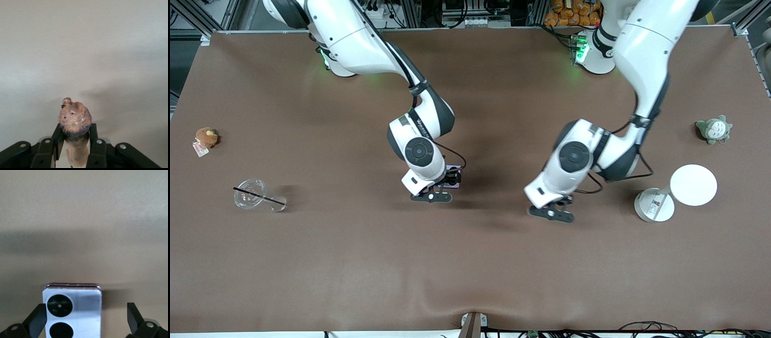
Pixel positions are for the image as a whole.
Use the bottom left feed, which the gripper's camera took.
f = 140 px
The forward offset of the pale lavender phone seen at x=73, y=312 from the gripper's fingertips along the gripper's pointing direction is 0.9 centimeters.
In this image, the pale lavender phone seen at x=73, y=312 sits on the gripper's left.
